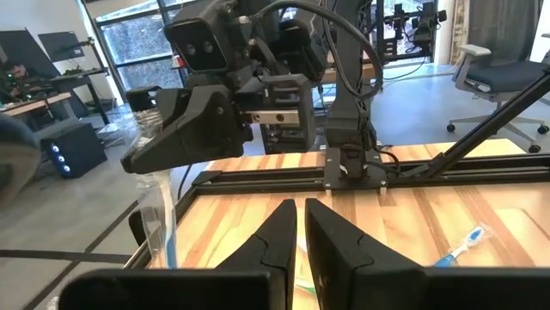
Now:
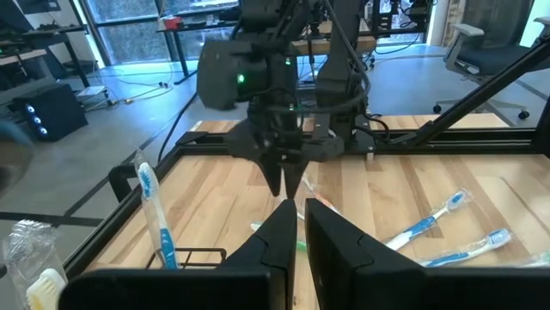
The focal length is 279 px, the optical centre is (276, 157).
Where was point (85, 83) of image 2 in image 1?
[105, 120]
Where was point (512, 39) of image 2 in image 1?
[521, 55]
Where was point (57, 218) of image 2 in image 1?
[77, 255]
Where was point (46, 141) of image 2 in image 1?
[69, 178]
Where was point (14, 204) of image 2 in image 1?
[37, 242]
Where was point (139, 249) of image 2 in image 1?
hidden
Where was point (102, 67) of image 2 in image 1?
[121, 104]
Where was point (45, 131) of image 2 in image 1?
[68, 168]
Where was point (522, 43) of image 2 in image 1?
[531, 58]
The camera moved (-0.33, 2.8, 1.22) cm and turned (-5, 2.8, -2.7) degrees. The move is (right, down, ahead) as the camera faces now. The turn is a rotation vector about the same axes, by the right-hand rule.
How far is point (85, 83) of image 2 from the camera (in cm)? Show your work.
In image 1: (105, 120)
Lens distortion: small
Without the rotation = (105, 120) rotated by (5, -2.8, 2.7) degrees = (85, 84)
Shift in y = 84 - 83 = 1 px, too small to triangulate
Depth by eye: about 399.2 cm
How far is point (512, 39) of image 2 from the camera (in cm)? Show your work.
In image 1: (521, 55)
Lens distortion: small
Without the rotation = (521, 55) rotated by (5, -2.8, 2.7) degrees = (510, 43)
Shift in y = 43 - 39 = 4 px, too small to triangulate
Depth by eye: about 224.6 cm
